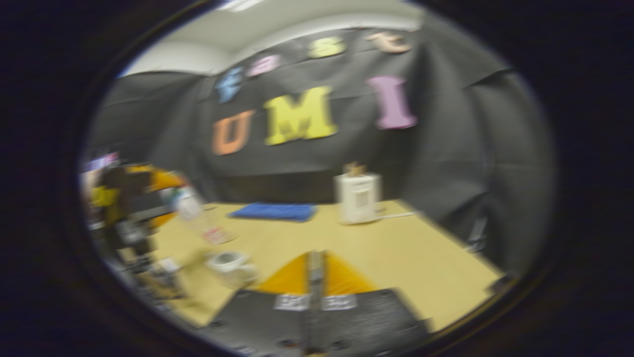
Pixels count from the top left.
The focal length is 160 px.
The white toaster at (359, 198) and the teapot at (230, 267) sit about 38.7 cm from each other.
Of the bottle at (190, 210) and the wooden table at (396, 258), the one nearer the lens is the bottle.
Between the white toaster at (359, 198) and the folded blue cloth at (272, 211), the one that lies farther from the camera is the folded blue cloth.
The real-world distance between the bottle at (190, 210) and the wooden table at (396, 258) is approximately 37.6 cm.
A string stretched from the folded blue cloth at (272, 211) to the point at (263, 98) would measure 75.3 cm.
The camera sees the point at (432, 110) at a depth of 48.4 cm.
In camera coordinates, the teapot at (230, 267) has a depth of 16.5 cm.
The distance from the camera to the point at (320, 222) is 51.1 cm.
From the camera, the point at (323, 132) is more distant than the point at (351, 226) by 22.8 cm.
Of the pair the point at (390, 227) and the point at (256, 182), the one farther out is the point at (256, 182).
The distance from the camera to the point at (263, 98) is 78.7 cm.
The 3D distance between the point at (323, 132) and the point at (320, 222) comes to 44.8 cm.
